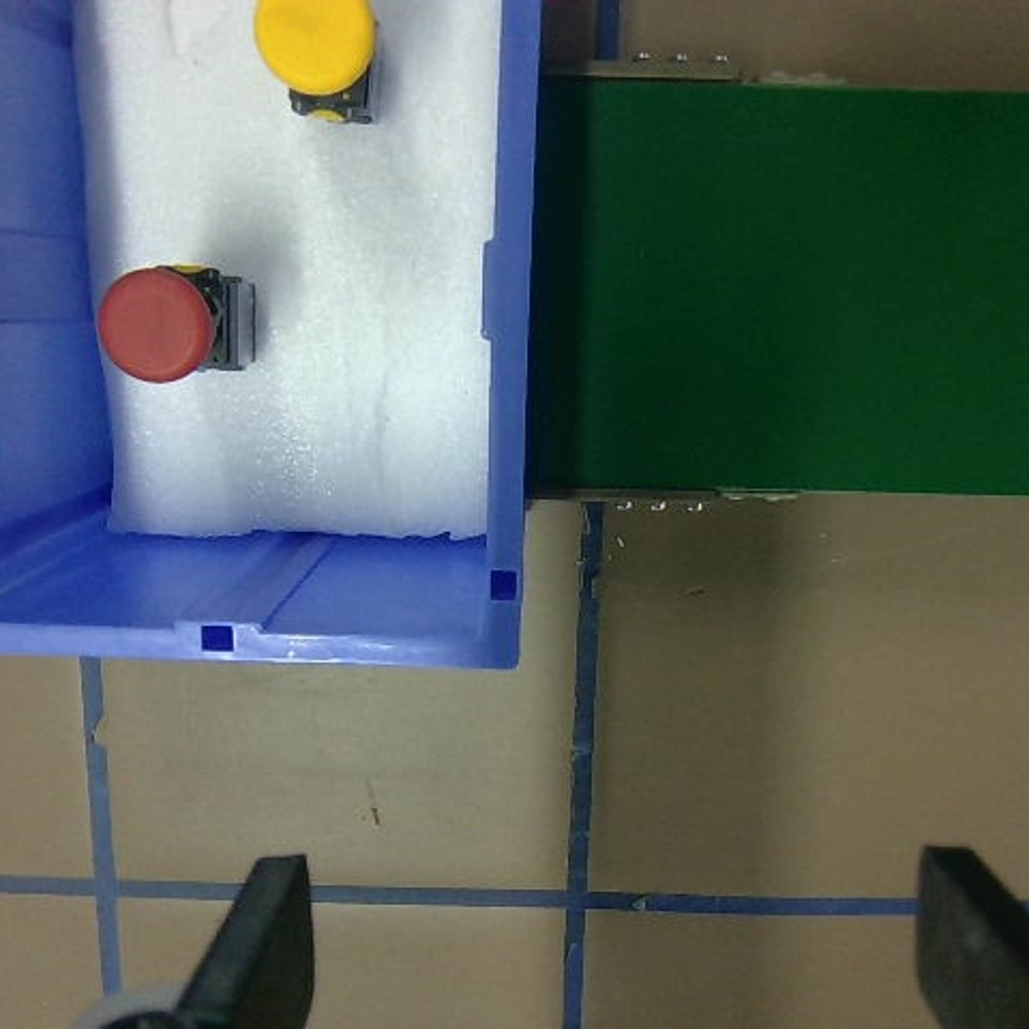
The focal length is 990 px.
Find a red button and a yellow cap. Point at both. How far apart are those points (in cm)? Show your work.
Red button: at (153, 311), depth ≈ 33.8 cm
Yellow cap: at (316, 43), depth ≈ 32.1 cm
Gap in the image plane ≈ 10.2 cm
Depth gap = 33.8 - 32.1 = 1.7 cm
Straight-line distance = sqrt(gap in the image plane^2 + depth gap^2) = sqrt(10.2^2 + 1.7^2) = 10.3 cm
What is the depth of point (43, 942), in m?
0.514
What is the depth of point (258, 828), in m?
0.499
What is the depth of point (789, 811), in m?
0.496
